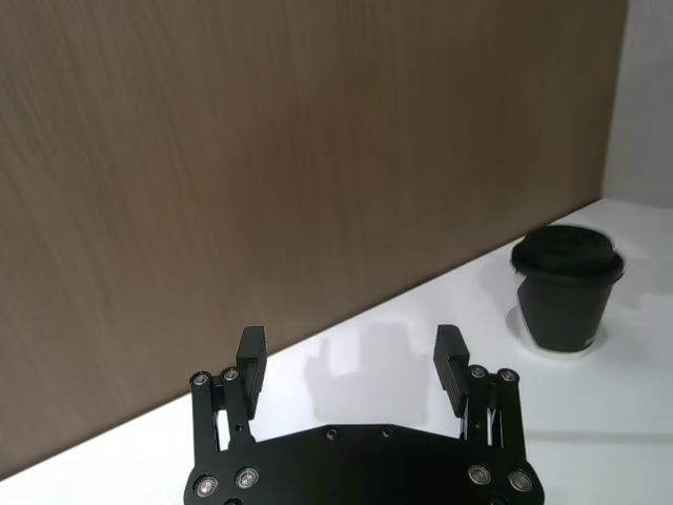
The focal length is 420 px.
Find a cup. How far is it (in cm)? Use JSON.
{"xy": [569, 267], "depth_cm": 33.5}
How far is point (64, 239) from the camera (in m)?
0.29
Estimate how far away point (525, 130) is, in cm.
55.5
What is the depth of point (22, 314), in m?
0.29
